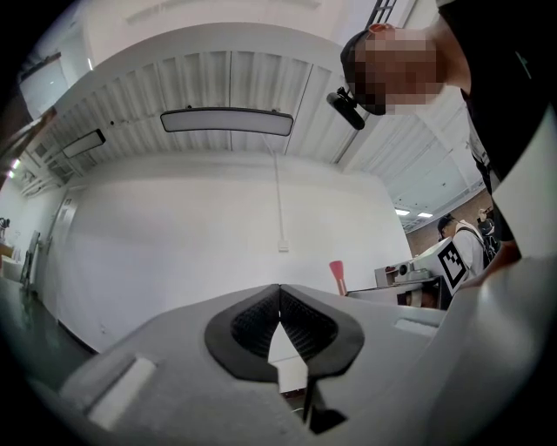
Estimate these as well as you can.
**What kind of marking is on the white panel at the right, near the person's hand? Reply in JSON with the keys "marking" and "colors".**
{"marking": "square fiducial-style marker", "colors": ["black", "white"]}

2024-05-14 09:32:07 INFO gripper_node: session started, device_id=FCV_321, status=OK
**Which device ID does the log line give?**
FCV_321

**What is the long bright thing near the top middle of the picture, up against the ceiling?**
It is a long rectangular ceiling light.

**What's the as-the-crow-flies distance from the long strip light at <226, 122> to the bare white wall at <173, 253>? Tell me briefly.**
Estimated: 127.7 centimetres.

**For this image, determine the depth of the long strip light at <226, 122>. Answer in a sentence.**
It's about 99.1 centimetres away.

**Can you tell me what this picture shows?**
It is a wide-angle view from a gripper in a white-walled room, with its jaws in front and a person in dark clothing leaning in from the right.

